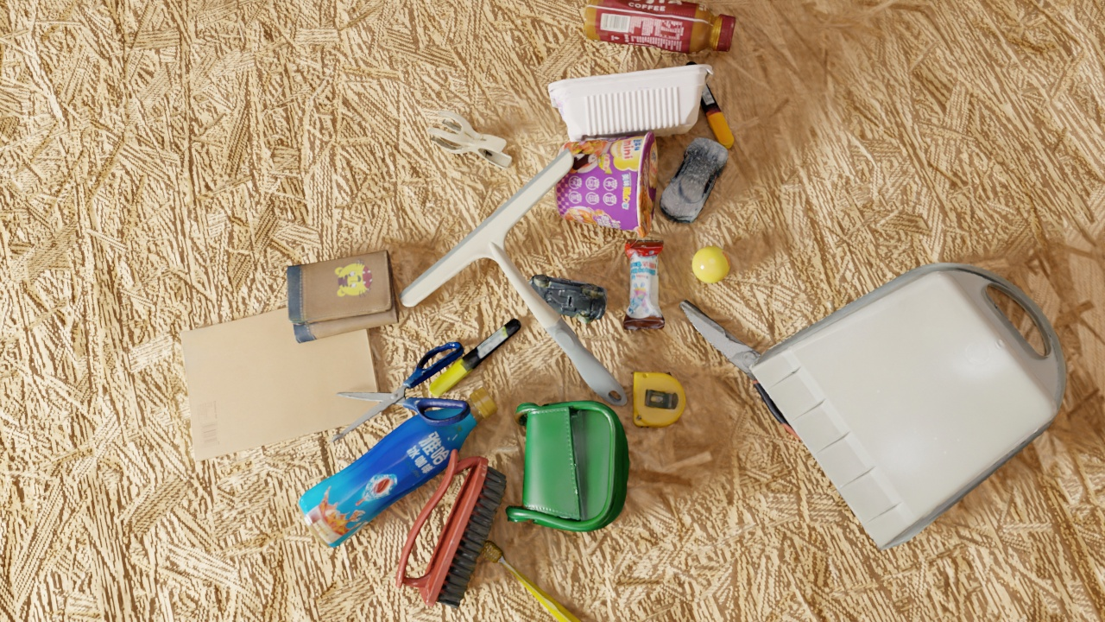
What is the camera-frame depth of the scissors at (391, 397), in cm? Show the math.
Edge pixels: (334, 436), (462, 355)
Physical size parallel to the image plane ≈ 15.7 cm
Size in pixels = √((462 - 334)² + (436 - 355)²) = 151 px
Focal length ≈ 790 px
Depth = focal length · physical size / size in pixels = 790 · 15.7 / 151 = 82.1 cm
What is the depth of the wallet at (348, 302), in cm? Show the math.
Edge pixels: (287, 305), (393, 288)
Physical size parallel to the image plane ≈ 11.8 cm
Size in pixels = √((393 - 287)² + (305 - 288)²) = 107 px
Depth = focal length · physical size / size in pixels = 790 · 11.8 / 107 = 87.1 cm
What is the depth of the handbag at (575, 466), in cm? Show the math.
Edge pixels: (568, 401), (569, 531)
Physical size parallel to the image plane ≈ 13.1 cm
Size in pixels = √((569 - 568)² + (531 - 401)²) = 130 px
Depth = focal length · physical size / size in pixels = 790 · 13.1 / 130 = 79.6 cm
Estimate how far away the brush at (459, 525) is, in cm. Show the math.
Edge pixels: (482, 457), (423, 600)
Physical size parallel to the image plane ≈ 15.3 cm
Size in pixels = √((482 - 423)² + (600 - 457)²) = 155 px
Depth = focal length · physical size / size in pixels = 790 · 15.3 / 155 = 78.0 cm
